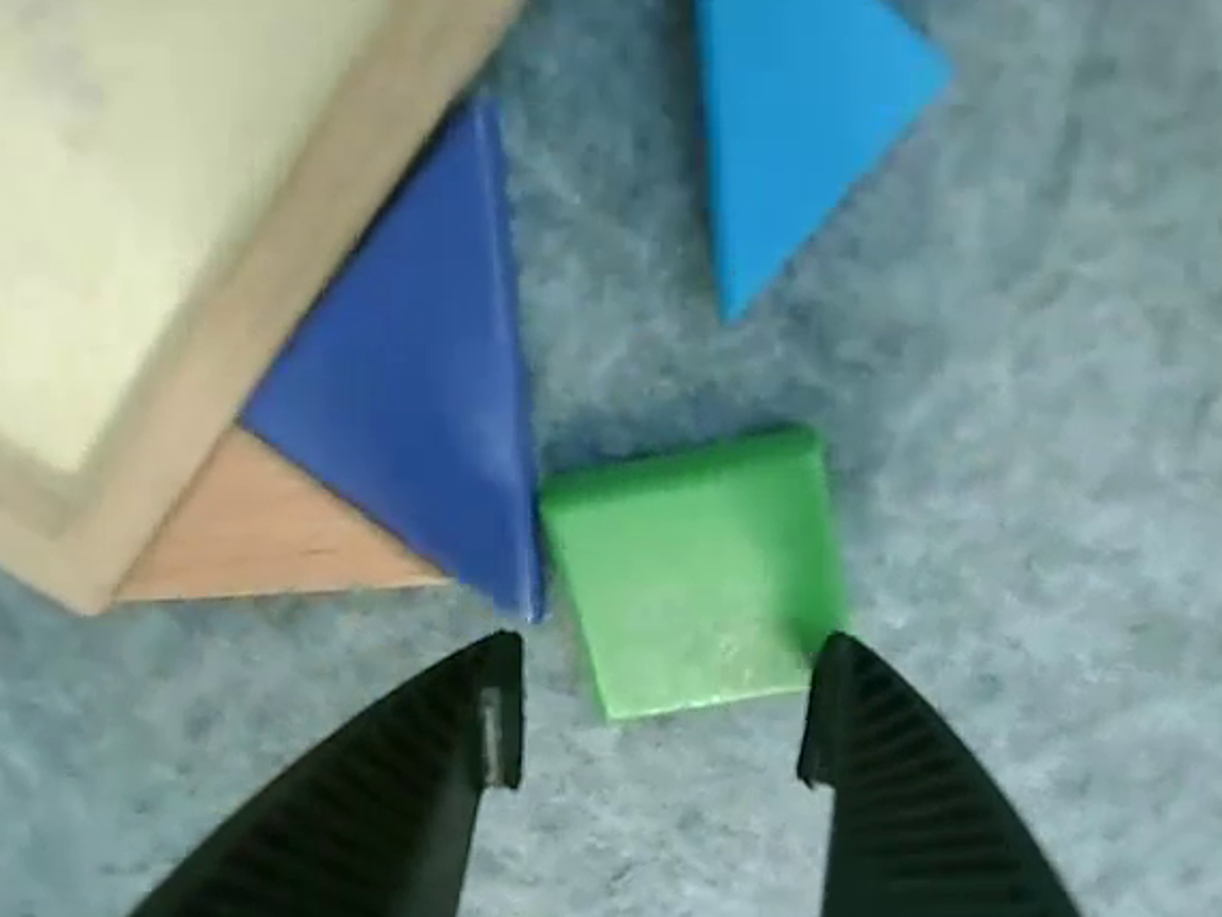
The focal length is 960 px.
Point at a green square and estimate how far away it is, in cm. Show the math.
Position in the image: (701, 573)
Edges: (570, 597), (836, 553)
Apparent size = √((836 − 570)² + (597 − 553)²) = 270 px
Actual size ≈ 3.4 cm
Distance from the camera = focal length × actual size / apparent size = 960 × 3.4 / 270 = 12.1 cm
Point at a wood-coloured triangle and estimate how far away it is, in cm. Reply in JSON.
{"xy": [274, 541], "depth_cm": 12.3}
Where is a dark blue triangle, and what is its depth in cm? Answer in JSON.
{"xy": [415, 385], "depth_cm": 11.3}
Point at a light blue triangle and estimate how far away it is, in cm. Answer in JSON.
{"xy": [797, 97], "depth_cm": 9.7}
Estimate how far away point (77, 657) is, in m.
0.144
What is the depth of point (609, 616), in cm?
12.5
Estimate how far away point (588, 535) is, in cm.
11.9
